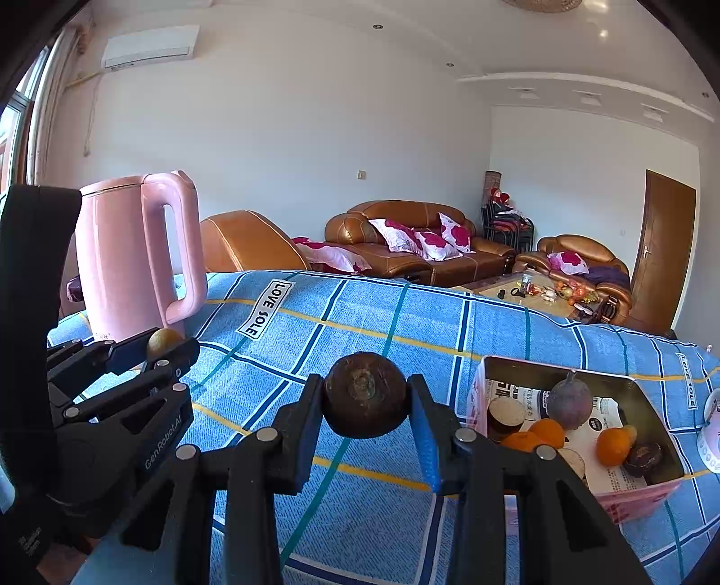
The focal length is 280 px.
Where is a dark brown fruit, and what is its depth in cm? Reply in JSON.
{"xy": [366, 398], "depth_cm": 10.4}
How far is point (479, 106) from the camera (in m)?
3.162
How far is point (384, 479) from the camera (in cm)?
16.4
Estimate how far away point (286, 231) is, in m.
2.291
